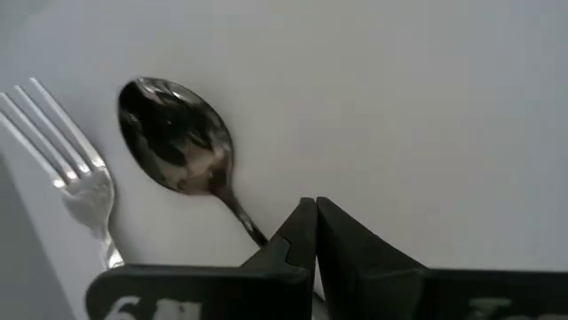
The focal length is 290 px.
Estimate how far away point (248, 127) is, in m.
0.145
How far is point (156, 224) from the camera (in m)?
0.143
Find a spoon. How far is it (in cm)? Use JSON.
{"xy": [176, 134], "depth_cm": 13.9}
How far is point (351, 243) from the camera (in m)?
0.070
